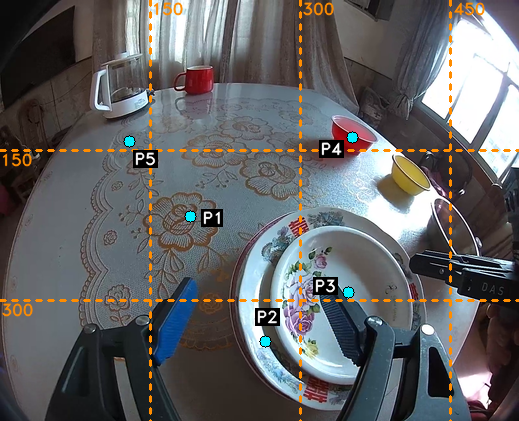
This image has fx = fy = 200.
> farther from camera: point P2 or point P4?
point P4
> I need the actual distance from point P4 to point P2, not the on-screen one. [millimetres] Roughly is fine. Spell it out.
three hundred eighty millimetres
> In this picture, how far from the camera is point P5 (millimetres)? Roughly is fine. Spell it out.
three hundred eight millimetres
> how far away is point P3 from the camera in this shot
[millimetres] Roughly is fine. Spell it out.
one hundred eighty-nine millimetres
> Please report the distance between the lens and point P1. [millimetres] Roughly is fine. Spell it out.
two hundred twenty-six millimetres
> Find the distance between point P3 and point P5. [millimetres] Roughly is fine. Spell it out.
four hundred thirty-nine millimetres
